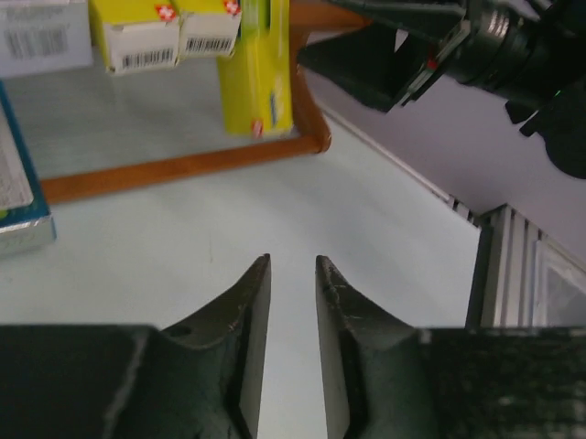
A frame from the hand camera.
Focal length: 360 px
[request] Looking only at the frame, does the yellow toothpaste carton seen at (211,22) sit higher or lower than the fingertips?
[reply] In the frame, the yellow toothpaste carton seen at (211,22) appears higher than the fingertips.
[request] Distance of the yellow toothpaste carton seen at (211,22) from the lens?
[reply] Its depth is about 20.3 cm.
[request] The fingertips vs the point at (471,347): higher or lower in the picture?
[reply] In the picture, the fingertips appear higher than the point at (471,347).
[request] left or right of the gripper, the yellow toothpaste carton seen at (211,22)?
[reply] Left, that's it.
